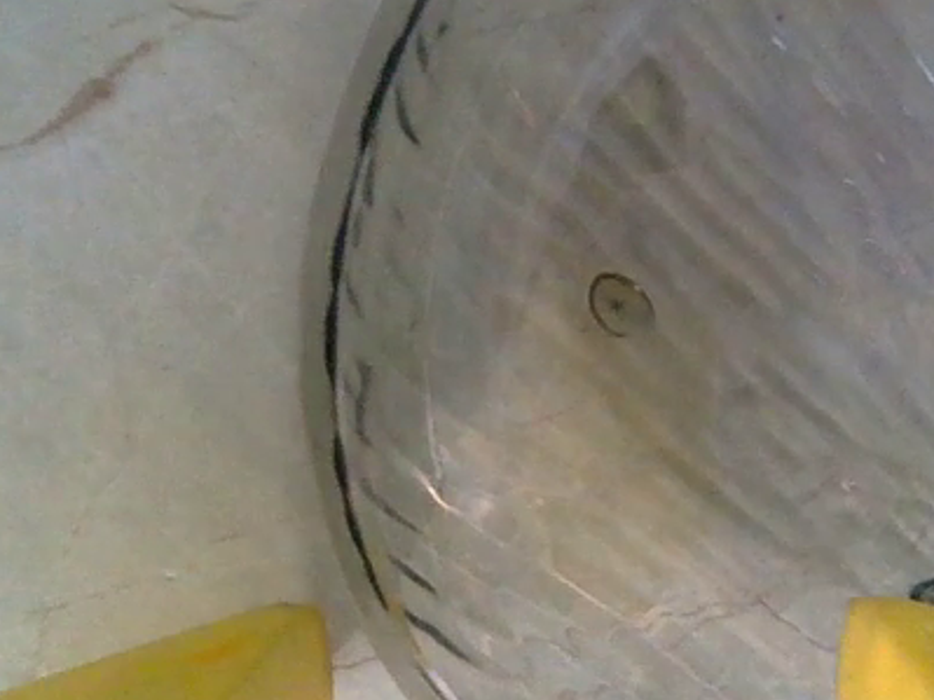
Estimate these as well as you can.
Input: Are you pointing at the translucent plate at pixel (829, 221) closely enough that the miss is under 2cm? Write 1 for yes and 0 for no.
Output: 0
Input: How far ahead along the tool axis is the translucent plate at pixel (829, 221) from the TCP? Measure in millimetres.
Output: 25
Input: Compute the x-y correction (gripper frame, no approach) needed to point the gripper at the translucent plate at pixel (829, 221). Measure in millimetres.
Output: 27 right / 36 up
